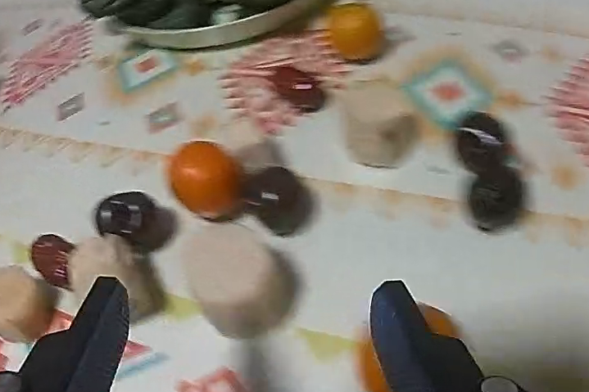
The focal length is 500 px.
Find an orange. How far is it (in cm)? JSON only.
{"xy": [202, 170], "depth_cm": 20.6}
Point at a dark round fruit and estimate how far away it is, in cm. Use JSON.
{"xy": [498, 188], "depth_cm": 17.9}
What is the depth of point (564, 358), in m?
0.148
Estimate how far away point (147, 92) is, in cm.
30.0
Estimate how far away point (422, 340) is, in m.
0.091
